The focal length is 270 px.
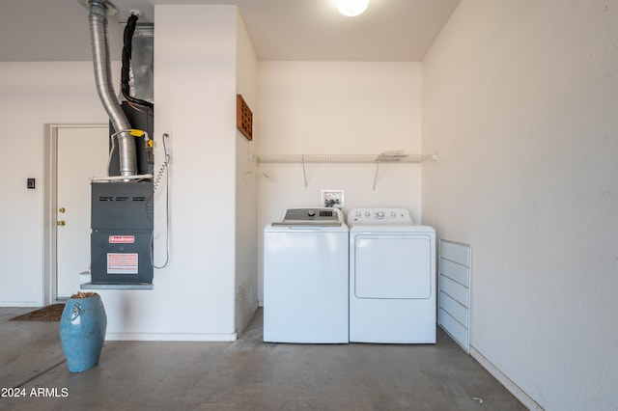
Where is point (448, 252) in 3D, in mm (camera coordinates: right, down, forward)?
(1156, 388, 2266)

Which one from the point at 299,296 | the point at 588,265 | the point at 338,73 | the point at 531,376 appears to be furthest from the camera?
the point at 338,73

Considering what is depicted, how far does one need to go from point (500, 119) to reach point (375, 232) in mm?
1082

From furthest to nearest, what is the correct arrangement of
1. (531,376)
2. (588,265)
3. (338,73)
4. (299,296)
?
(338,73) → (299,296) → (531,376) → (588,265)

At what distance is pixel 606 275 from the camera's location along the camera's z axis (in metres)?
1.03

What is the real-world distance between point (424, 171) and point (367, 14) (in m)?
1.54

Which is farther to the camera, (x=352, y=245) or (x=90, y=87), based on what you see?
(x=90, y=87)

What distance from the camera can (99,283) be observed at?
2.17 meters

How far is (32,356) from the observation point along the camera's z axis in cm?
195

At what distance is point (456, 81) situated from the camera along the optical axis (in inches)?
85.7

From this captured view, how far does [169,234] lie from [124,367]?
2.99 ft

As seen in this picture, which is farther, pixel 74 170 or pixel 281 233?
pixel 74 170

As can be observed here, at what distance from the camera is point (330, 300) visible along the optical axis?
2.11 metres

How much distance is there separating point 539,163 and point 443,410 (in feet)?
4.44

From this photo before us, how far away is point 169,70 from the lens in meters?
2.15

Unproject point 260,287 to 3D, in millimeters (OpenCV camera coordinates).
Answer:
(-528, 895, 2963)

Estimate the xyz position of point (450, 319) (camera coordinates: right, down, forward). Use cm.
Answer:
(116, 94, 225)

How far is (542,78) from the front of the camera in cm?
134

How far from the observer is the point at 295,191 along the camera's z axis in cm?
297

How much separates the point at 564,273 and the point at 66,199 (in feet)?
14.2

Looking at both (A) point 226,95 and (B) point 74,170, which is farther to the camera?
(B) point 74,170

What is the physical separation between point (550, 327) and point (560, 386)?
24cm

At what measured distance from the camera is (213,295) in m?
2.13
